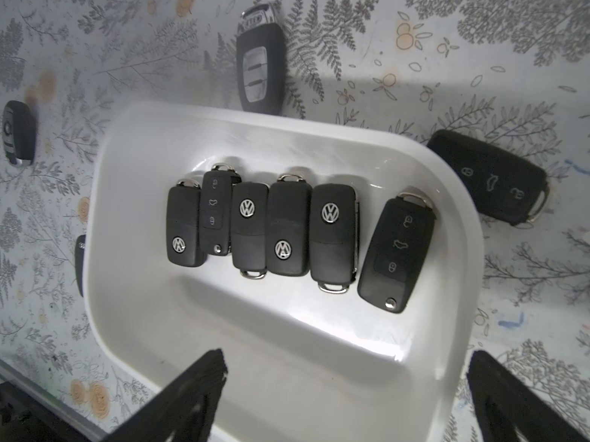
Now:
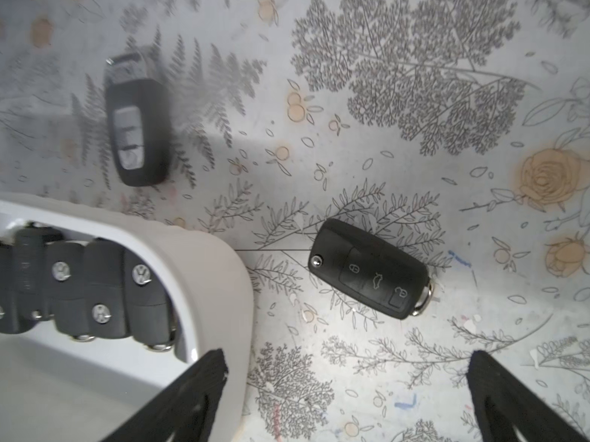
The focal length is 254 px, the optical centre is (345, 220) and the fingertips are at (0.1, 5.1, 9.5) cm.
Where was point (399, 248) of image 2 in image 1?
[513, 155]
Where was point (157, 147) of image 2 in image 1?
[278, 81]
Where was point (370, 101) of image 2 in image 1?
[481, 21]
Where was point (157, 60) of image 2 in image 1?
[278, 11]
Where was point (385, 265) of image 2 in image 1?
[501, 167]
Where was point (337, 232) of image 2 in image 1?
[448, 140]
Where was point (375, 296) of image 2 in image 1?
[488, 199]
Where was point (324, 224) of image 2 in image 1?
[434, 136]
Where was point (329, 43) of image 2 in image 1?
out of view
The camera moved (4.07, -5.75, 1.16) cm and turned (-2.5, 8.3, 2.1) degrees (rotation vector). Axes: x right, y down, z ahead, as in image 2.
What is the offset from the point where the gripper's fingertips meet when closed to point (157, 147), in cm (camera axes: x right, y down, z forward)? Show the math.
Same point in image 1: (278, 81)
Lens distortion: small
Without the rotation = (278, 81) rotated by (2.5, -8.3, -2.1) degrees = (229, 62)
Disparity in y = 62 - 147 = -85 px
Pixels from centre = 62 - 220 = -158 px
Depth = (focal length * move down - pixels from centre * move ahead) / disparity = (254 * (-5.75) - (-158) * 1.16) / (-85) = (-1460.5 - (-183.28)) / (-85) = -1277.22 / (-85) = 15.0 cm
Right of the camera ≈ -11.1 cm
Down from the camera ≈ -4.1 cm
From the fingertips = (right, down, depth) - fingertips = (-11.1, -4.1, 15.0) - (0.1, 5.1, 9.5) = (-11.2, -9.2, 5.5) cm
Would closing now pinch that exact spot? no
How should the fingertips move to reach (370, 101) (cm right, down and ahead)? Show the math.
Same point in image 1: (481, 21)
Lens distortion: small
Without the rotation = (481, 21) rotated by (2.5, -8.3, -2.1) degrees = (433, 12)
Disparity in y = 12 - 101 = -89 px
Pixels from centre = 12 - 220 = -208 px
Depth = (focal length * move down - pixels from centre * move ahead) / disparity = (254 * (-5.75) - (-208) * 1.16) / (-89) = (-1460.5 - (-241.28)) / (-89) = -1219.22 / (-89) = 13.7 cm
Right of the camera ≈ 1.4 cm
Down from the camera ≈ -6.0 cm
From the fingertips = (right, down, depth) - fingertips = (1.4, -6.0, 13.7) - (0.1, 5.1, 9.5) = (1.3, -11.1, 4.2) cm
Would closing now pinch that exact spot? no
